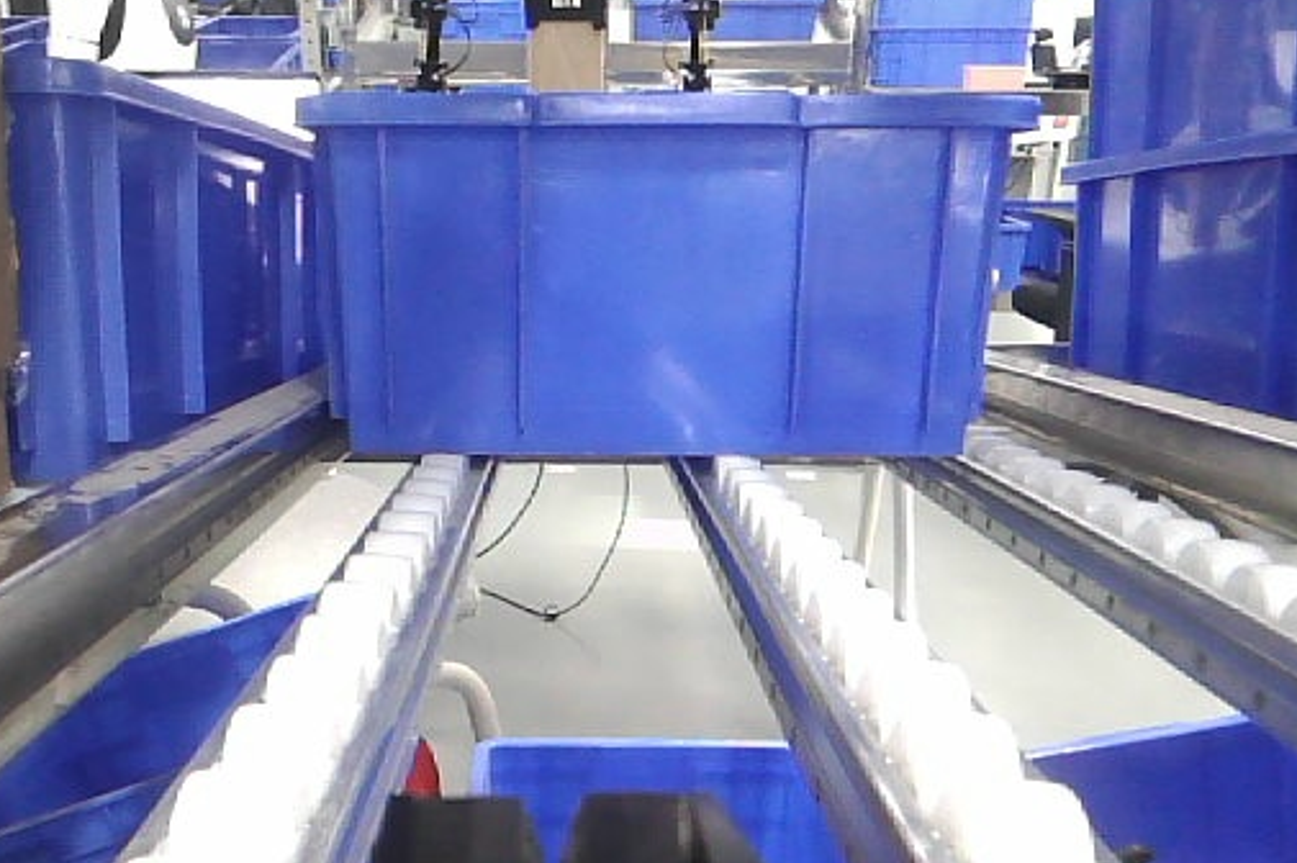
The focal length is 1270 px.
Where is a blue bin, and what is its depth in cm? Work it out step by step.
Pixel: (566, 270)
Edge pixels: (327, 273), (987, 273)
Apparent span = 987 - 327 = 660 px
Physical span ~ 33.2 cm
Distance = focal length * physical span / apparent span = 1270 * 33.2 / 660 = 63.9 cm
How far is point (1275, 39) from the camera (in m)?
0.706
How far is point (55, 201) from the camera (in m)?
0.518
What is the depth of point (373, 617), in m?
0.391
